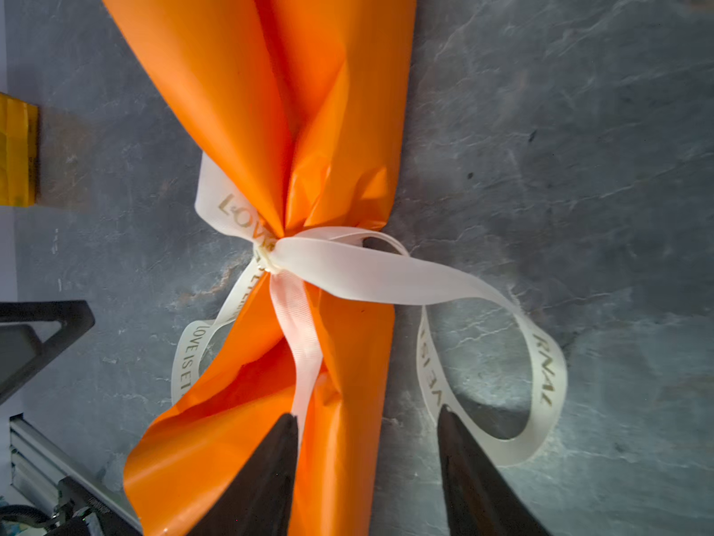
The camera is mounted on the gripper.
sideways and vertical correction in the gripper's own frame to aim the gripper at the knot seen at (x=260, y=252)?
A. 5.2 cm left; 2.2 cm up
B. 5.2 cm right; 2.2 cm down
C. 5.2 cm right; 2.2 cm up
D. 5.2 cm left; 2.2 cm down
A
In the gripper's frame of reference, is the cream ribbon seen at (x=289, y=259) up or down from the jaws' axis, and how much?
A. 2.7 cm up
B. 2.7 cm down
A
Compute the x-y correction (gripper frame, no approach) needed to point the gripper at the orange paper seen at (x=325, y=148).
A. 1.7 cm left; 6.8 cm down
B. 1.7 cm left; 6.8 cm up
B
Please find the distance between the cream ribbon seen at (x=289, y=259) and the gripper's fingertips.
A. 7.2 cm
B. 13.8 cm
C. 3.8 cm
A
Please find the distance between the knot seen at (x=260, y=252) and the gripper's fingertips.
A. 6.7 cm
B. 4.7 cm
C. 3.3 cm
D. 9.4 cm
D
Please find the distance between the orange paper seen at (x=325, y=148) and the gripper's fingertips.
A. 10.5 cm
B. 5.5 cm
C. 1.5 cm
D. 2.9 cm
A
